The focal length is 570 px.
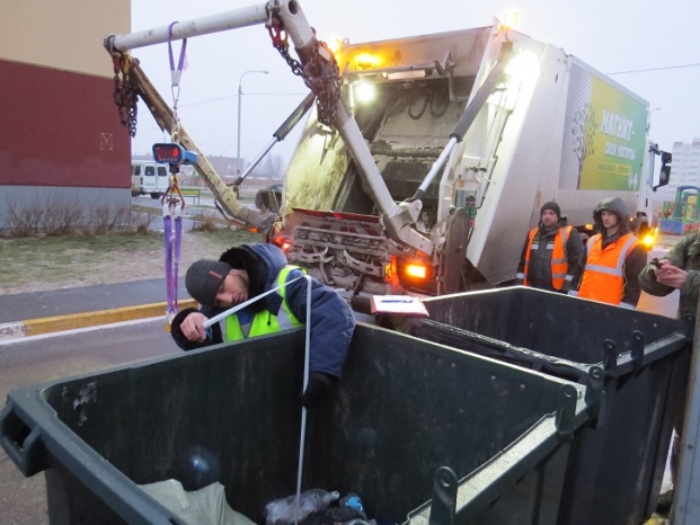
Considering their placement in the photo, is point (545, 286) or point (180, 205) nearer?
point (180, 205)

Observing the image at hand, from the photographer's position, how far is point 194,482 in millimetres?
1994

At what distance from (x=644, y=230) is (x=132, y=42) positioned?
25.6 ft

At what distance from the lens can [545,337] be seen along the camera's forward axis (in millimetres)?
3462

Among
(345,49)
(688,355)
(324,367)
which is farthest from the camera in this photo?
(345,49)

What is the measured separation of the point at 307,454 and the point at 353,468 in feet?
0.73

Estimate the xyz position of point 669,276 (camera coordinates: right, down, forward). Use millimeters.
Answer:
(1574, 69, 2802)

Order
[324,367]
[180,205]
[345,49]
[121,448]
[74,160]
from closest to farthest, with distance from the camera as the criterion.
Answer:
[121,448] < [324,367] < [180,205] < [345,49] < [74,160]

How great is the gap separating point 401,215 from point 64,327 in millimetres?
3545

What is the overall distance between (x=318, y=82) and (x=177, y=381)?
9.57 feet

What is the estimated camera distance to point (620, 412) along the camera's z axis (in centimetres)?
220

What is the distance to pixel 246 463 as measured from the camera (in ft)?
7.27

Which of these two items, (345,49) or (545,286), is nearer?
(545,286)

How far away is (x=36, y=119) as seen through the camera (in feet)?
40.5

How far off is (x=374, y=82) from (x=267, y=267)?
15.6 ft

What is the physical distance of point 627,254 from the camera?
420 centimetres

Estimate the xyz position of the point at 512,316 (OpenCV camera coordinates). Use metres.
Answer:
(1.02, 0.34, 3.58)

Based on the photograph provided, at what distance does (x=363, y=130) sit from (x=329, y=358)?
16.5 feet

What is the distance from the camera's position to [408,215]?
4.90 meters

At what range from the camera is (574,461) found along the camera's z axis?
189cm

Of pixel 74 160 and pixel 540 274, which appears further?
pixel 74 160

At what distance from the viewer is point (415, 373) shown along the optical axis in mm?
2162

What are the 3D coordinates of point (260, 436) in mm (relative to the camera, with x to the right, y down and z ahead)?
(-349, 682, 2257)
